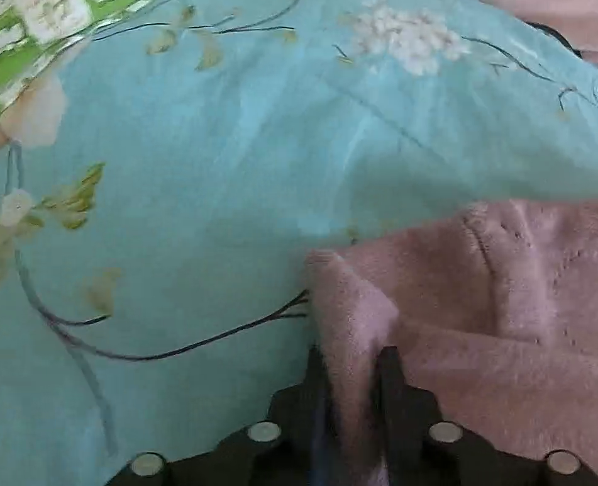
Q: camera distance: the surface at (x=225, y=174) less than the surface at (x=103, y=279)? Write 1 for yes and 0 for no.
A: 0
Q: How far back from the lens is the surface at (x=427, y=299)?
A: Approximately 0.124 meters.
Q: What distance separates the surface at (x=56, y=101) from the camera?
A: Approximately 0.165 meters.
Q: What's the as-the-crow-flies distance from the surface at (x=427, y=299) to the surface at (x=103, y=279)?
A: Approximately 0.115 meters.
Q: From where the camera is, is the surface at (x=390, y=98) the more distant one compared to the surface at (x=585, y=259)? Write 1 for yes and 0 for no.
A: 1
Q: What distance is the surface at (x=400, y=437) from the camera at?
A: Approximately 0.071 meters.
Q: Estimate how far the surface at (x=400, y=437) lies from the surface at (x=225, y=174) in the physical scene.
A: Approximately 0.120 meters.
